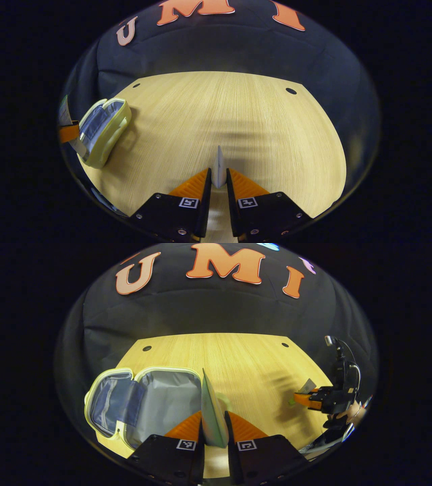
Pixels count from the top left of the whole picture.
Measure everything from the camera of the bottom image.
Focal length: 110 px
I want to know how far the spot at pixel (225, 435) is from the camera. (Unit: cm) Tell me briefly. Depth: 7.7 centimeters.
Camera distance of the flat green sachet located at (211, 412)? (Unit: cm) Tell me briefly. About 9.7 centimeters from the camera.
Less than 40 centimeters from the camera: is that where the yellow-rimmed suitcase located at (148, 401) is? Yep
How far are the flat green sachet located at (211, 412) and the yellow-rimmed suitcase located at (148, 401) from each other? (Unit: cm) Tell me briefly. Somewhere around 26.8 centimeters.
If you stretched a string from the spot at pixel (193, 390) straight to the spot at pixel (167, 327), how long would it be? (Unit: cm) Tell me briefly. Around 47.1 centimeters.
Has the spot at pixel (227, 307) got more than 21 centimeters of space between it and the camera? Yep
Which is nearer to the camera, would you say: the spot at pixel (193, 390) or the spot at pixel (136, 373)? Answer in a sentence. The spot at pixel (193, 390) is nearer the lens.
